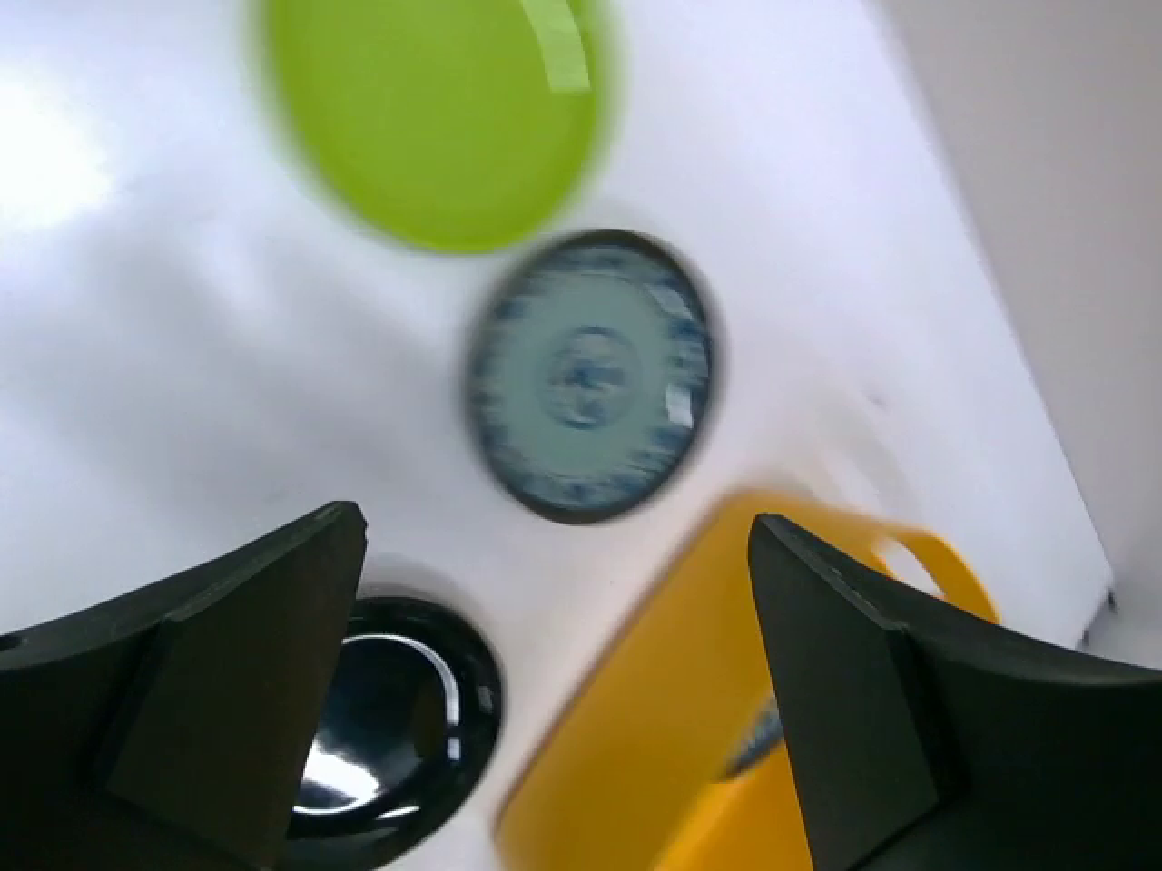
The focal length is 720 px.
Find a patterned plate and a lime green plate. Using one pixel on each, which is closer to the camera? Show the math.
Patterned plate: pixel (590, 362), depth ≈ 36.9 cm
Lime green plate: pixel (445, 117), depth ≈ 30.1 cm
Depths: 30.1 < 36.9
Closer: lime green plate
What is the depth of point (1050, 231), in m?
0.467
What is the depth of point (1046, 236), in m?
0.472
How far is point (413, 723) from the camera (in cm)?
35.7
